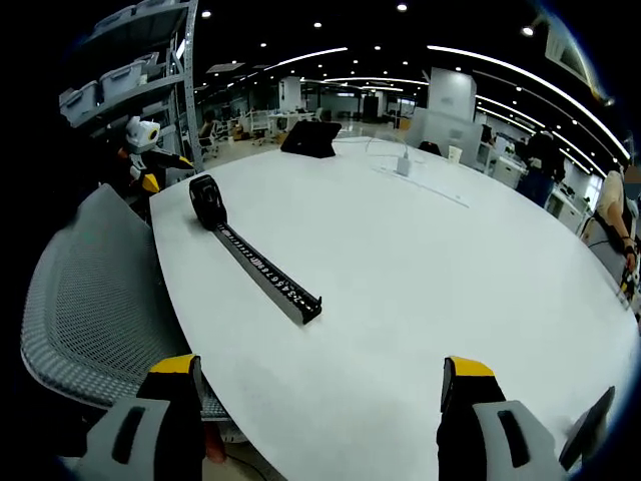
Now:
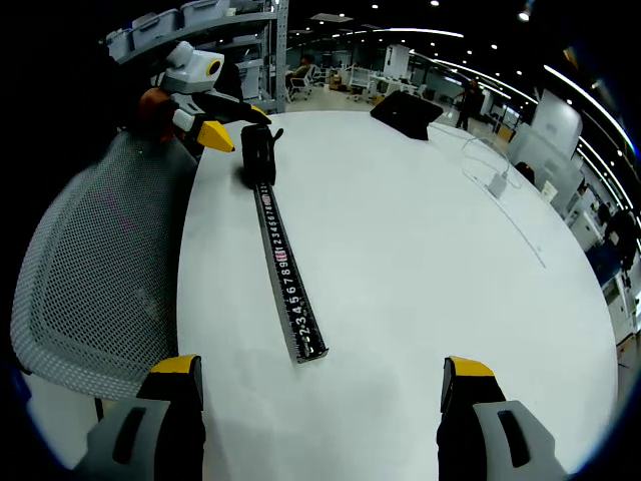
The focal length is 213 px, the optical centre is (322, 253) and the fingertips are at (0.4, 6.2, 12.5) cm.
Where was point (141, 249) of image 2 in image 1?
[132, 285]
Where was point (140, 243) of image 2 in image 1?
[130, 284]
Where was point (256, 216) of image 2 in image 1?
[223, 248]
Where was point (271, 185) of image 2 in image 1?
[226, 223]
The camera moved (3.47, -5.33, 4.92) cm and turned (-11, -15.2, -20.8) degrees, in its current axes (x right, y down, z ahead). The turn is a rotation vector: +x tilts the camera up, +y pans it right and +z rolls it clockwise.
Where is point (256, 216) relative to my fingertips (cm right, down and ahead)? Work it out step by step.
Same point in image 1: (223, 248)
Lens distortion: too large to triangulate
Depth ≈ 24.9 cm
Right of the camera ≈ -8.0 cm
Down from the camera ≈ -4.5 cm
From the fingertips = (right, down, depth) - fingertips = (-8.0, -4.5, 24.9) - (0.4, 6.2, 12.5) = (-8.4, -10.7, 12.4) cm
Would closing now pinch that exact spot? no
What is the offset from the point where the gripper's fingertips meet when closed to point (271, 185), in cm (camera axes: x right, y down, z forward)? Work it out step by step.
Same point in image 1: (226, 223)
Lens distortion: too large to triangulate
Depth ≈ 28.6 cm
Right of the camera ≈ -7.1 cm
Down from the camera ≈ -9.6 cm
From the fingertips = (right, down, depth) - fingertips = (-7.1, -9.6, 28.6) - (0.4, 6.2, 12.5) = (-7.5, -15.8, 16.1) cm
Would closing now pinch that exact spot? no
